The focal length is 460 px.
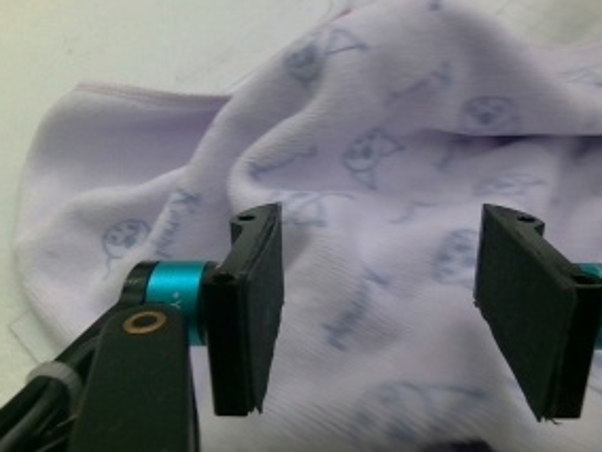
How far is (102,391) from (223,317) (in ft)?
0.07

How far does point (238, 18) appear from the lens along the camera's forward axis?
292mm

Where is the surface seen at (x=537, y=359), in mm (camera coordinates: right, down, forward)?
(41, 23, 77)

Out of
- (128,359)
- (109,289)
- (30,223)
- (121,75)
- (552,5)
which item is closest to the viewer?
(128,359)

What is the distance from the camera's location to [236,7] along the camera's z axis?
29.8cm

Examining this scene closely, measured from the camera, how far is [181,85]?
260mm

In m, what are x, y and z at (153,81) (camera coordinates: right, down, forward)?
(-0.082, -0.081, 0.263)

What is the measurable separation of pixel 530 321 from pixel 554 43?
0.26m

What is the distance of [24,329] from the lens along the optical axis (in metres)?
0.19

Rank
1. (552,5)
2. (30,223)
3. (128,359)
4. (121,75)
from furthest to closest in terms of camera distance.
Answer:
(552,5) > (121,75) > (30,223) > (128,359)

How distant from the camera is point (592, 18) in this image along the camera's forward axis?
281 mm

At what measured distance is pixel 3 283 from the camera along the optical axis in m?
0.20

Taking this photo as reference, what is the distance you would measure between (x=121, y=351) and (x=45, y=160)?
0.17 metres

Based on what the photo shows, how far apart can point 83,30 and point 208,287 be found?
0.28m

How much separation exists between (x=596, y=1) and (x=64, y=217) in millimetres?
344

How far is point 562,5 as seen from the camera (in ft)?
0.95

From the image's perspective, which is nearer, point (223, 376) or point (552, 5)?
point (223, 376)

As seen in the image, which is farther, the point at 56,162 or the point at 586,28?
the point at 586,28

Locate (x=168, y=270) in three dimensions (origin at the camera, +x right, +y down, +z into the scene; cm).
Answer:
(-2.4, 0.8, 8.6)

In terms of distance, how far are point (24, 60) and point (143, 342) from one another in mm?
275

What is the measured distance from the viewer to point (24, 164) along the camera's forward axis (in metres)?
0.22

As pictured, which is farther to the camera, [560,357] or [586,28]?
[586,28]

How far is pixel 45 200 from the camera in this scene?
0.672ft
